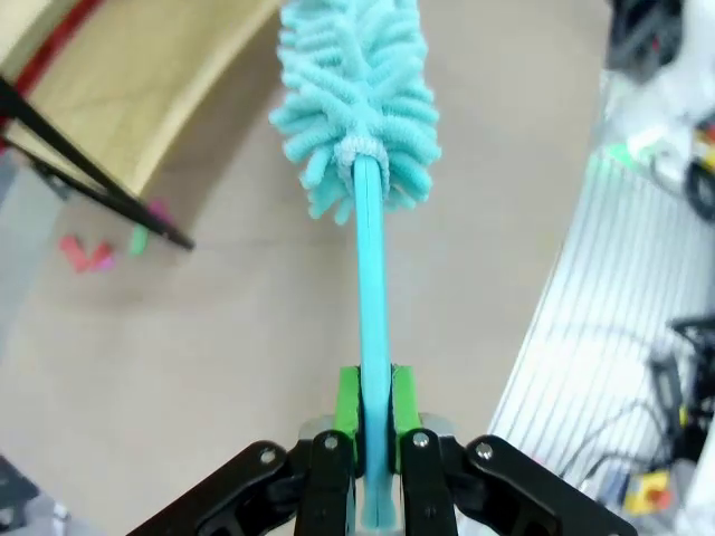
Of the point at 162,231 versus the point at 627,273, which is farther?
the point at 627,273

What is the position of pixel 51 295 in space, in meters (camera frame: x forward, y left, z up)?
(0.402, 0.392, -0.026)

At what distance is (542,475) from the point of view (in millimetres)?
88

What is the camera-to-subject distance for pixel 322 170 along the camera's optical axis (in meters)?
0.15

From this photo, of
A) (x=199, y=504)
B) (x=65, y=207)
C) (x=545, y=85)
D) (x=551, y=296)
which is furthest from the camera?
(x=551, y=296)

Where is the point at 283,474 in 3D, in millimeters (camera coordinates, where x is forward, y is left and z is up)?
(93, 20, -50)

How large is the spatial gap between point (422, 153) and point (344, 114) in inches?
1.32

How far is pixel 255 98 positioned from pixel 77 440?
1.590ft

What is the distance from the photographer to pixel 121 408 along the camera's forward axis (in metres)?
0.39

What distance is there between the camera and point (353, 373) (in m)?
0.14

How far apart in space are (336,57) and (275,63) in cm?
40.0

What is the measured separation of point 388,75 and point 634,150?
752 millimetres

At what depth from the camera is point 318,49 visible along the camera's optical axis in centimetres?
14.8

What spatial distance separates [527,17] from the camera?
544 mm

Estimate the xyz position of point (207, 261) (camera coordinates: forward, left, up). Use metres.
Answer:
(0.430, 0.175, 0.014)

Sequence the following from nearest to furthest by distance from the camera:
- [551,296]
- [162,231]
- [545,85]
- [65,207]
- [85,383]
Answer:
[162,231], [85,383], [65,207], [545,85], [551,296]

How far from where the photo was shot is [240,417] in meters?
0.41

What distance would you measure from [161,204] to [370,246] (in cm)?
39.3

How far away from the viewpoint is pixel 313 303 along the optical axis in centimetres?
43.6

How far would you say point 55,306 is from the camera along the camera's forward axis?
15.77 inches

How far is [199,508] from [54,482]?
1.695ft

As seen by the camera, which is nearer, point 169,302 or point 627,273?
point 169,302

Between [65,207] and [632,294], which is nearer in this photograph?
[65,207]
